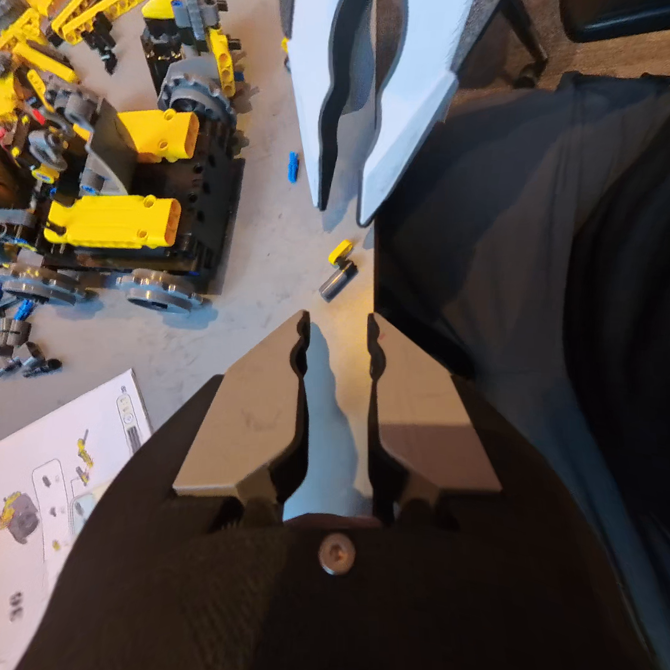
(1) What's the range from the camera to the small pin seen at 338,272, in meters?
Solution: Approximately 0.162 meters.
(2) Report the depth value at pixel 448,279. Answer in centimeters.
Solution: Approximately 27.2 centimeters.
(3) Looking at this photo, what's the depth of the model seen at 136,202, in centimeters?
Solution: Approximately 15.3 centimeters.
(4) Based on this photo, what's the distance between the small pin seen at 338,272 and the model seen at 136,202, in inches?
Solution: Approximately 4.2 inches.
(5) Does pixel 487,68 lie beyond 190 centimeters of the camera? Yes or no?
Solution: No.
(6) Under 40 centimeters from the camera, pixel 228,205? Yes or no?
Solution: Yes.
